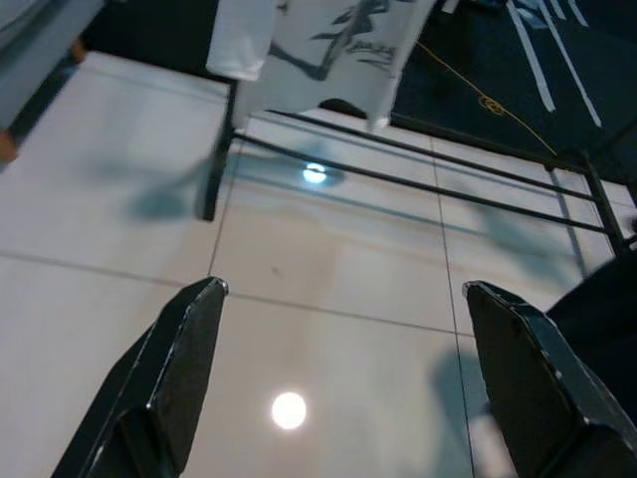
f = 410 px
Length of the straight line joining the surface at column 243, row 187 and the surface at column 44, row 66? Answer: 45.5 cm
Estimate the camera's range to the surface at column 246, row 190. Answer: 90.1 cm
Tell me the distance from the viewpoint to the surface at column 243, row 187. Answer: 90.6 cm
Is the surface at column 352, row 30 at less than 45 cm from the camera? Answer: Nope
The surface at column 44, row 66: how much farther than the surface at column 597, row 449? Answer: 73.3 cm
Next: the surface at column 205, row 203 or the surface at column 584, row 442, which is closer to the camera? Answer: The surface at column 584, row 442
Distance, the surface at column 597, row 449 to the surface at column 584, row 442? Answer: 0.2 cm
